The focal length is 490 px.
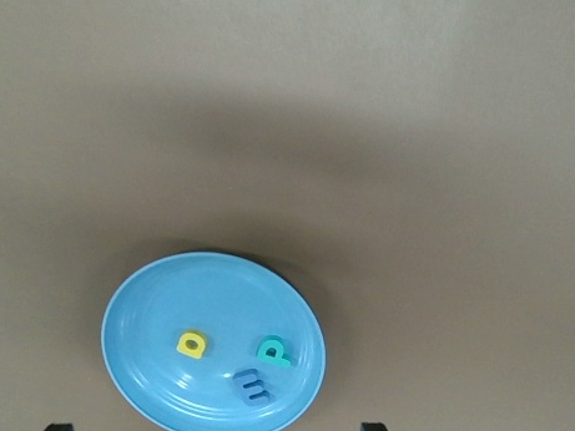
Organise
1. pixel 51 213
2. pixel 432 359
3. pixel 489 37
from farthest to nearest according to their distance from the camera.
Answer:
pixel 432 359, pixel 51 213, pixel 489 37

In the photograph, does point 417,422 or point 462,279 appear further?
point 417,422

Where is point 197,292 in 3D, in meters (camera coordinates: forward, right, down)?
(0.414, -0.078, 0.067)

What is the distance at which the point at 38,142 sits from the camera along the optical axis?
1.243ft

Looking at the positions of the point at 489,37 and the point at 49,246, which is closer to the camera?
the point at 489,37

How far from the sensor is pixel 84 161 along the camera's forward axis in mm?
383

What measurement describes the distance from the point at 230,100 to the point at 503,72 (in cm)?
19.2

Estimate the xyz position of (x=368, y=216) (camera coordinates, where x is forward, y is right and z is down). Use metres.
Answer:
(0.390, 0.064, 0.001)

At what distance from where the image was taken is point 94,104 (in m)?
0.368

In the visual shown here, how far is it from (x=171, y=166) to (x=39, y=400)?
0.294 meters

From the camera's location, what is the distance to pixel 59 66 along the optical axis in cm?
35.9

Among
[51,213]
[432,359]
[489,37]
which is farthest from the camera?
[432,359]

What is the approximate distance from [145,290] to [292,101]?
0.202 m

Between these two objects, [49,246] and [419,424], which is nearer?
[49,246]

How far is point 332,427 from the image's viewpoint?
0.462m

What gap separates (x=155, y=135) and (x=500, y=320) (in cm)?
32.3

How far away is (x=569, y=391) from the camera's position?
43.6cm

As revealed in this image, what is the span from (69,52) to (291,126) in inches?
6.87

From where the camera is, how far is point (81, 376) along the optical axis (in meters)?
0.455

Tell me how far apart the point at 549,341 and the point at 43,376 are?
47.3 cm

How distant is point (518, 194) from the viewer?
14.98 inches

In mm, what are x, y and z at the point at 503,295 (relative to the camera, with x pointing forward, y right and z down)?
(408, 177, 67)

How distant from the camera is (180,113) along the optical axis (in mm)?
369
